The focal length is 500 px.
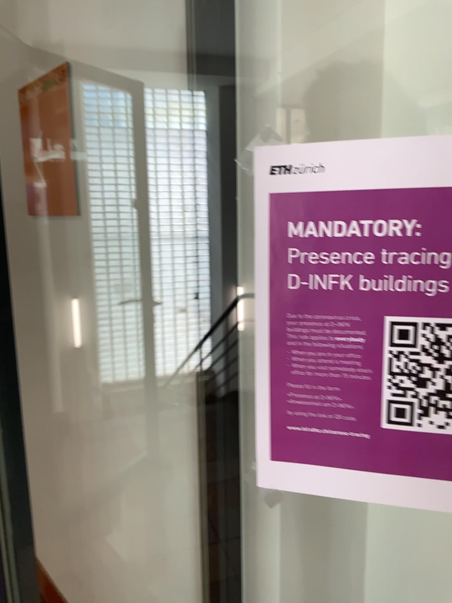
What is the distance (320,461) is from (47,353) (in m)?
1.56

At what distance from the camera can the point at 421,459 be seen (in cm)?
41

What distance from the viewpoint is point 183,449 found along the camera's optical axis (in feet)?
3.86

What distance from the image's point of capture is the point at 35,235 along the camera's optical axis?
1.81m

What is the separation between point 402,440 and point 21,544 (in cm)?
47

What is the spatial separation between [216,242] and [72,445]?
1.21 metres

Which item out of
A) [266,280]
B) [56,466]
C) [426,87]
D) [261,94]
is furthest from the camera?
[56,466]

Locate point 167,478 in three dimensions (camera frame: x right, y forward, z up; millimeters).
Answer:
(-144, 1257, -456)

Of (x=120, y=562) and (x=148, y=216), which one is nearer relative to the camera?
(x=148, y=216)

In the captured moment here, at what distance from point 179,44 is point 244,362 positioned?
0.63 meters

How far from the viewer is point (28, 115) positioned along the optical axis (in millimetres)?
1646

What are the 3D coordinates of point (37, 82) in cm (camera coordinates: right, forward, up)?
(-58, 157, 66)

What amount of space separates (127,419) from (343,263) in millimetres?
1125

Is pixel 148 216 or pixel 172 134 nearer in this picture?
pixel 172 134

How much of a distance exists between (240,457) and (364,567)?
0.41m

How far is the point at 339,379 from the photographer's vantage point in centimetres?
42

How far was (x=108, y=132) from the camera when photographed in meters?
1.29

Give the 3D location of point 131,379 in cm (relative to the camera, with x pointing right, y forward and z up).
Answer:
(-25, 135, -22)

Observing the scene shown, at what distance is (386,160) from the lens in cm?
38

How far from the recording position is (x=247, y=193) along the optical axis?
2.88 ft

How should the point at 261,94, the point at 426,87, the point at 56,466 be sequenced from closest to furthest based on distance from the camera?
1. the point at 261,94
2. the point at 426,87
3. the point at 56,466

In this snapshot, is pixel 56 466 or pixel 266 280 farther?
pixel 56 466

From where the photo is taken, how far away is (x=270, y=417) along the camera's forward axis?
0.45 metres
